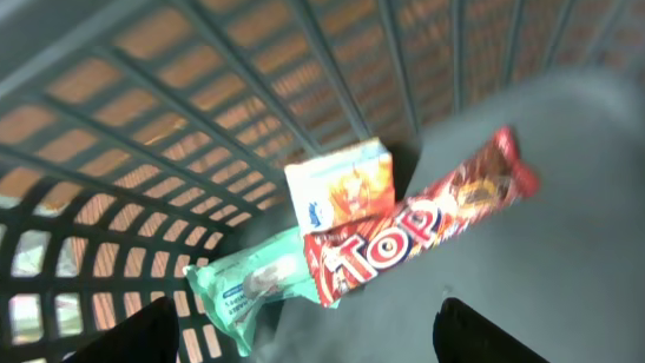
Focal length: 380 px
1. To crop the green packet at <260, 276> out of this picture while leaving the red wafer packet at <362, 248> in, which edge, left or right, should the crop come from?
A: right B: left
B
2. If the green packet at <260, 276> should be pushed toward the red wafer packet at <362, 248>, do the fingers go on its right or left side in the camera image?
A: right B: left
B
